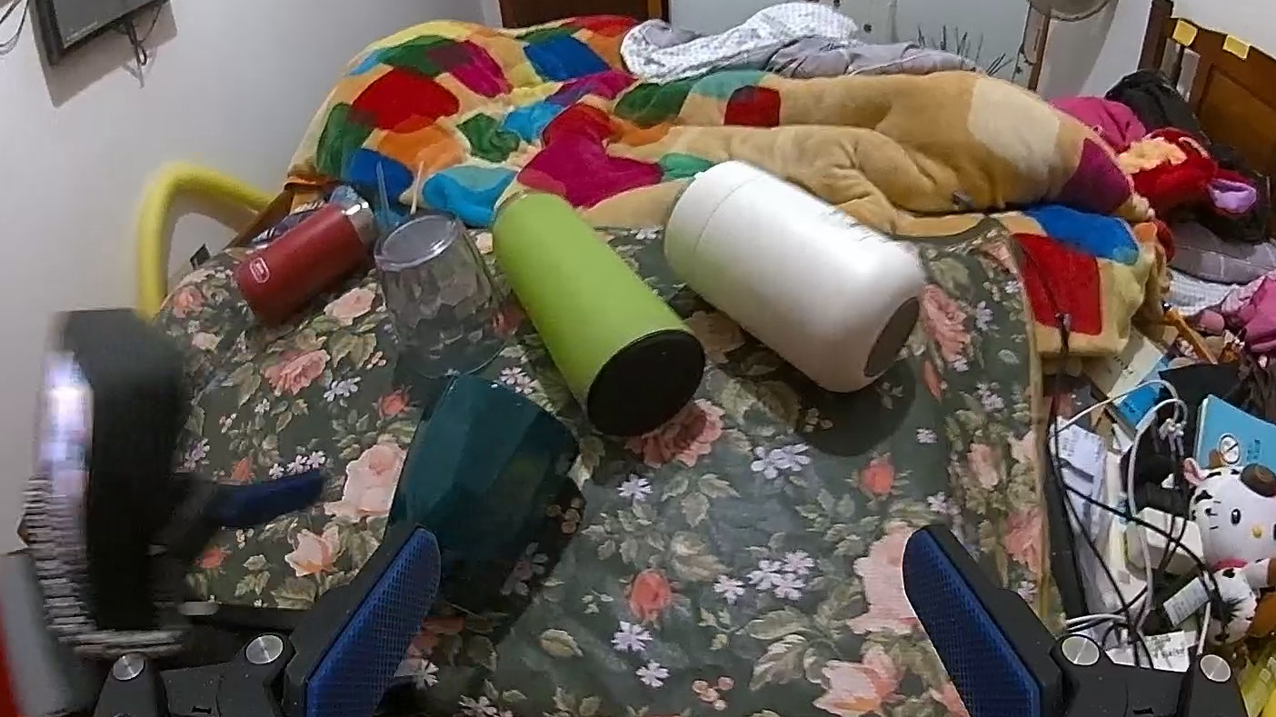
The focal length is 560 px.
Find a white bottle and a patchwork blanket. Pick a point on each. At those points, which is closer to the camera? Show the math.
White bottle: pixel (802, 275), depth: about 25.6 cm
Patchwork blanket: pixel (448, 112), depth: about 73.6 cm
Depths: 25.6 < 73.6
Closer: white bottle
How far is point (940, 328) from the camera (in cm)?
35.9
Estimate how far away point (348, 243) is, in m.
0.384
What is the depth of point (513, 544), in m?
0.233
